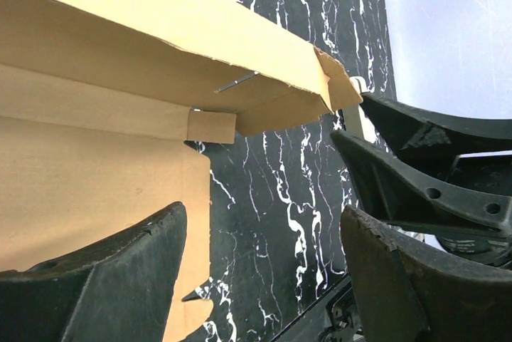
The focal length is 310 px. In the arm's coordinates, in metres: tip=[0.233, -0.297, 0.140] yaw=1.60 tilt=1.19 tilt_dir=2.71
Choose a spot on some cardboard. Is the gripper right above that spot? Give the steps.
Cardboard: at (109, 80)
Where the gripper would land: (142, 209)
Gap right in the image ≈ -0.038 m
Gap up in the image ≈ 0.083 m
Image right, in the arm's axes = (cos(yaw), sin(yaw)) = (cos(1.60), sin(1.60)) = (-0.029, 1.000)
Image up, in the arm's axes = (-sin(yaw), cos(yaw)) = (-1.000, -0.029)
Move = gap right · image right + gap up · image up = -0.038 · (-0.029, 1.000) + 0.083 · (-1.000, -0.029) = (-0.082, -0.040) m
New position = tip + move = (0.233, -0.297) + (-0.082, -0.040) = (0.151, -0.337) m
Distance to move = √((-0.082)² + (-0.040)²) = 0.091 m
Lined up (within 0.02 m)? 0.091 ≥ 0.02, so no
